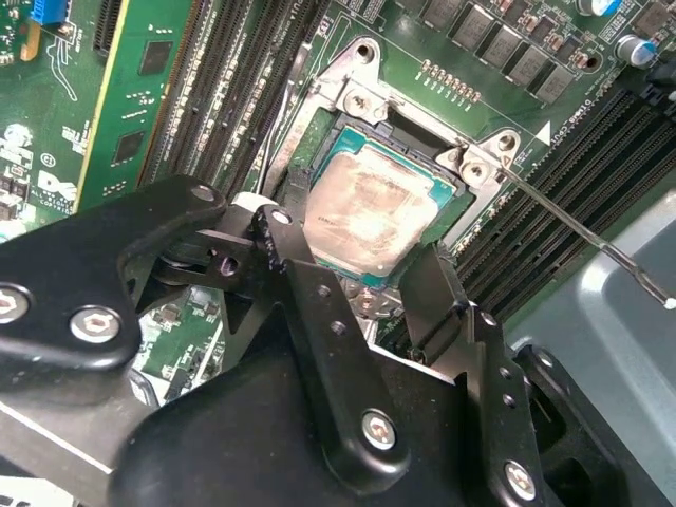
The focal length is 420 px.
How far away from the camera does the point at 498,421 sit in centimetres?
7.7

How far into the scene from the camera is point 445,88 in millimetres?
132

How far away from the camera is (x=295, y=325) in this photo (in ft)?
0.260

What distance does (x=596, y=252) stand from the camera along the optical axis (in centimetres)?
16.6

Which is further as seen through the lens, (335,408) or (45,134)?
(45,134)

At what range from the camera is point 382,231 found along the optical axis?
154mm

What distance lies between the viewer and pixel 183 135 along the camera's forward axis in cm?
14.2

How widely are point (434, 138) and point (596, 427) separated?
95mm

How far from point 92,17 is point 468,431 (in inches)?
5.93

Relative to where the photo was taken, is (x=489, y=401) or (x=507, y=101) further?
(x=507, y=101)

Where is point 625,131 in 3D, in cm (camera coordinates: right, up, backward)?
(9.5, 3.9, -13.5)

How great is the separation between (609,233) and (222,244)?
146 mm

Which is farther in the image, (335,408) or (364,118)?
(364,118)

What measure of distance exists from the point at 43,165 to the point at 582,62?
186 mm

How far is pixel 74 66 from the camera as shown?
133 millimetres

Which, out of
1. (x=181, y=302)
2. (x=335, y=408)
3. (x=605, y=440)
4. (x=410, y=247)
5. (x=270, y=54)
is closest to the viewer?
(x=335, y=408)

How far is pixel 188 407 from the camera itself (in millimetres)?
59

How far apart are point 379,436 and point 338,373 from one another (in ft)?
0.039

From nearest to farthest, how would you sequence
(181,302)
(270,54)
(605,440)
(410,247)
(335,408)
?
1. (335,408)
2. (605,440)
3. (270,54)
4. (410,247)
5. (181,302)

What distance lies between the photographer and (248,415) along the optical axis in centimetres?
6.1

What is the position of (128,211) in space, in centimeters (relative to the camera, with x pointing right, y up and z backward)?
(-4.2, 0.8, -8.4)

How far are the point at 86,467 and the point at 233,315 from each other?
5.4cm

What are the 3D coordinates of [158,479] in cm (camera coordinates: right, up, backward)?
(-2.1, -2.7, -4.9)
